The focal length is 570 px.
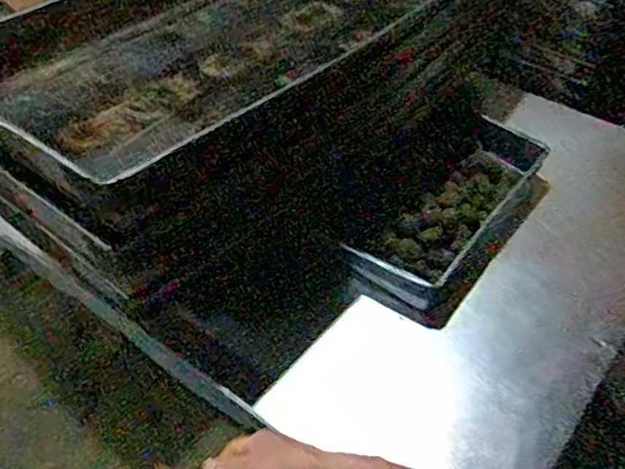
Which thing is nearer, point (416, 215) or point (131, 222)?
point (131, 222)

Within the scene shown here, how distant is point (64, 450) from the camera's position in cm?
67.5

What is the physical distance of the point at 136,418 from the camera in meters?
0.694

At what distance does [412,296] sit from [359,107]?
28.4cm

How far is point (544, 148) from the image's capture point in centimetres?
93.0

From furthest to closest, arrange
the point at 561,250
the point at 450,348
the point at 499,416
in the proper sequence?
the point at 561,250, the point at 450,348, the point at 499,416

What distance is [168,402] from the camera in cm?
70.0

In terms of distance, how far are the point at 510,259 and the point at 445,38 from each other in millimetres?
361

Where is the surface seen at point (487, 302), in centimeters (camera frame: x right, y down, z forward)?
(24.6, 9.5, 80.6)

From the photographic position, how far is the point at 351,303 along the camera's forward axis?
82.1cm

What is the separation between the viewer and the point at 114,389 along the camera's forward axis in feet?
2.354

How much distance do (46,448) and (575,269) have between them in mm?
786

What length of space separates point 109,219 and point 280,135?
0.843ft

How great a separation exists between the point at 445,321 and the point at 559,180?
34.9 cm

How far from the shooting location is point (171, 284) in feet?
2.590

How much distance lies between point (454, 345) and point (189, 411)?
0.361m

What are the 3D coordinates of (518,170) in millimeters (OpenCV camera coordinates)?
(346, -107, 960)

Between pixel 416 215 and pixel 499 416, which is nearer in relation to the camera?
pixel 499 416

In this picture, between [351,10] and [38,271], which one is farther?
[351,10]

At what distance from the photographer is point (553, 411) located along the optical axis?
715 millimetres

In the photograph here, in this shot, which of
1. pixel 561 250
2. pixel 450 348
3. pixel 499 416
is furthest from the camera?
pixel 561 250

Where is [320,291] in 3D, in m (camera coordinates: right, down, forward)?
(0.011, 0.082, 0.823)

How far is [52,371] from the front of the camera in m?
0.744
